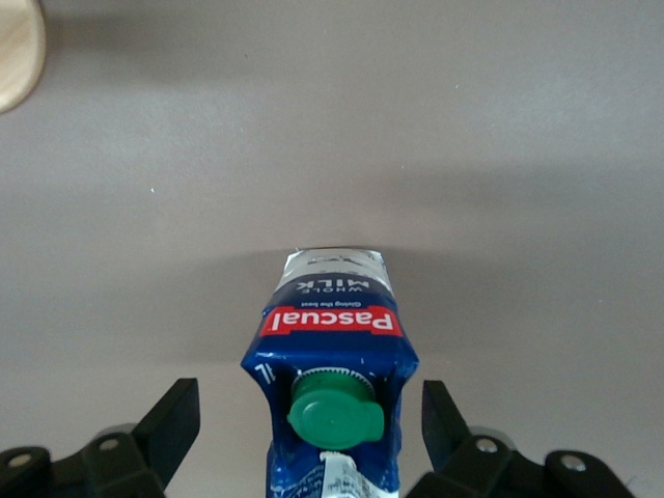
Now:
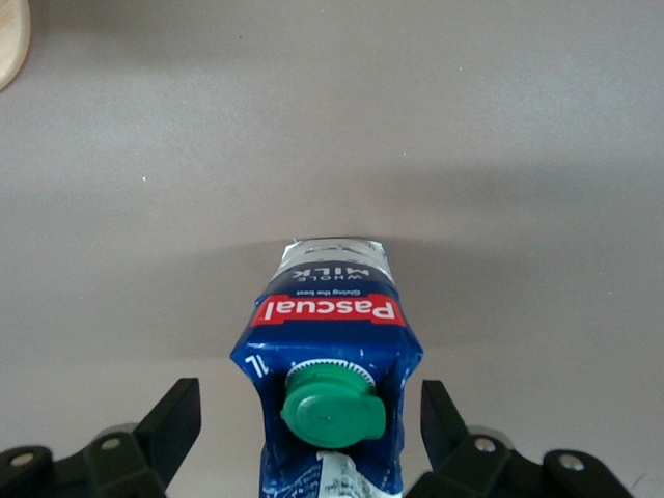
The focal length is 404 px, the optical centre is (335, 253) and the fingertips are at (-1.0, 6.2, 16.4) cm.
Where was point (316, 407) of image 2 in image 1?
[320, 411]
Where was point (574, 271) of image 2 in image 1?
[567, 279]
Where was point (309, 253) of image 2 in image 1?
[312, 264]
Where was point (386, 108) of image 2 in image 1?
[386, 123]
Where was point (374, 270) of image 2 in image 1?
[373, 281]
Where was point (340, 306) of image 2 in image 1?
[342, 317]
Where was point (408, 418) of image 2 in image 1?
[406, 421]
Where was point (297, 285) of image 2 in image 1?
[301, 297]
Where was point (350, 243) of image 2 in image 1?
[350, 253]
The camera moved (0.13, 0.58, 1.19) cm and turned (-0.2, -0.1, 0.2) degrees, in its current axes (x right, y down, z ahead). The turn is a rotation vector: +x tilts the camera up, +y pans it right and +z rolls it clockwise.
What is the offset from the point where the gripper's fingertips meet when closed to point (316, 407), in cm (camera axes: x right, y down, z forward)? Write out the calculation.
Same point in image 1: (320, 411)
Lens distortion: small
Corrected for the turn = (320, 411) rotated by (0.2, 0.1, -0.2) degrees = (321, 409)
Disparity in x = 321 - 316 = 5 px, too small to triangulate
Estimated depth ≈ 12.8 cm
Right of the camera = (x - centre x) · depth / focal length = (316 - 335) · 12.8 / 404 = -0.6 cm
Down from the camera = (y - centre y) · depth / focal length = (407 - 253) · 12.8 / 404 = 4.9 cm
Offset = (right, down, depth) - fingertips = (-0.6, 4.9, 12.8) - (-1.0, 6.2, 16.4) = (0.4, -1.3, -3.6) cm
If I closed now, would that point be between the fingertips? maybe
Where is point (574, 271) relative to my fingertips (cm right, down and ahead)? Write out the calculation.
Same point in image 1: (567, 279)
Lens distortion: small
Corrected for the turn = (567, 279) rotated by (0.2, 0.1, -0.2) degrees = (568, 277)
Disparity in x = 568 - 574 = -6 px, too small to triangulate
Estimated depth ≈ 32.3 cm
Right of the camera ≈ 19.3 cm
Down from the camera ≈ 1.4 cm
Offset = (right, down, depth) - fingertips = (19.3, 1.4, 32.3) - (-1.0, 6.2, 16.4) = (20.3, -4.8, 15.9) cm
If I closed now, would that point be between the fingertips? no
